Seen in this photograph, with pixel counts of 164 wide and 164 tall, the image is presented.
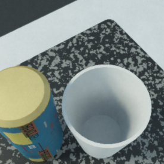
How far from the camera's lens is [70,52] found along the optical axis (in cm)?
37.1

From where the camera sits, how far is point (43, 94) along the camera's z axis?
7.42 inches

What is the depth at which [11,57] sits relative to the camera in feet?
1.209

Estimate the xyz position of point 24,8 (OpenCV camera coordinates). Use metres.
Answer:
(-0.377, -0.487, 1.590)

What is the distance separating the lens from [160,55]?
0.366 m

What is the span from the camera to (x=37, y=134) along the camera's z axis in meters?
0.211

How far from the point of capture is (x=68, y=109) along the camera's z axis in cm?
23.2

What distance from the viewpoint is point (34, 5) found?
1601 millimetres

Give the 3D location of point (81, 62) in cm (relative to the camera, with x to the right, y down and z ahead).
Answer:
(-0.1, -3.0, 36.2)

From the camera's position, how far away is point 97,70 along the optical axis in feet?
0.782
